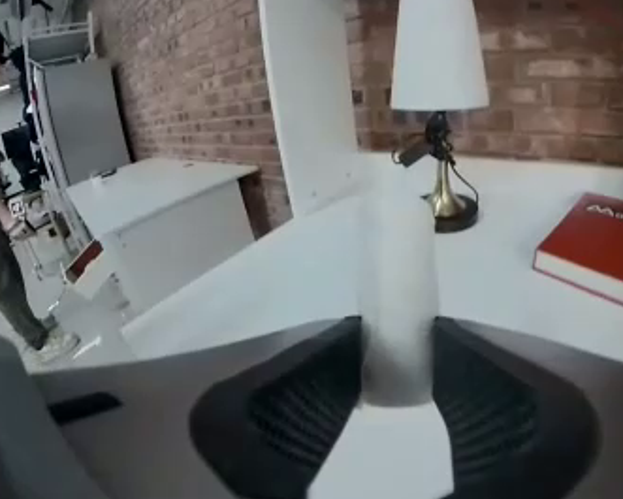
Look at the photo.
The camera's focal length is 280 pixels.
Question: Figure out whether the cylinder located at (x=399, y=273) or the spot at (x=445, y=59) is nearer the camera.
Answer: the cylinder located at (x=399, y=273)

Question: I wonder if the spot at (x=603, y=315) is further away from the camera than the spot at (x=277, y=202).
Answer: no

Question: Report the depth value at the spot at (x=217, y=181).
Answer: 1043mm

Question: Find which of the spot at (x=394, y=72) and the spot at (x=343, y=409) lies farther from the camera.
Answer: the spot at (x=394, y=72)

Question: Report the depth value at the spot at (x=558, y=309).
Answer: 249mm

